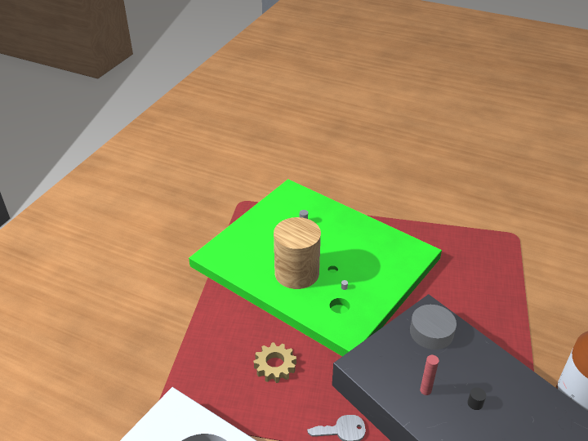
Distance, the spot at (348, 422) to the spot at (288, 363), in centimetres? approximately 7cm
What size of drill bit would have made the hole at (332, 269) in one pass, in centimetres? approximately 1cm
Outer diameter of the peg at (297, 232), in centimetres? approximately 4cm
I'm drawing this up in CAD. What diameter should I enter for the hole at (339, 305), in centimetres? approximately 2cm
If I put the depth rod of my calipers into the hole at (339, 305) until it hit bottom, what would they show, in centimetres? approximately 1cm
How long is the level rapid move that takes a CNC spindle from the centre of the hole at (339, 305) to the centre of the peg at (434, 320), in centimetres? approximately 9cm
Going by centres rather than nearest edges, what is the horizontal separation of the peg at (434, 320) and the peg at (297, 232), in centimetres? approximately 14cm
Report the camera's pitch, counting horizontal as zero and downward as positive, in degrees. approximately 41 deg
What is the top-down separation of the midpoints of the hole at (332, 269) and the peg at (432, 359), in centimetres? approximately 16cm
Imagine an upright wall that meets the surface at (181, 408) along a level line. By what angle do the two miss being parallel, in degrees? approximately 90 deg
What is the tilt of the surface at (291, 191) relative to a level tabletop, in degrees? approximately 0 deg
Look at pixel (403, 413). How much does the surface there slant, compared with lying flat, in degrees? approximately 0 deg
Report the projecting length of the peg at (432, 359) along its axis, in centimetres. approximately 4cm
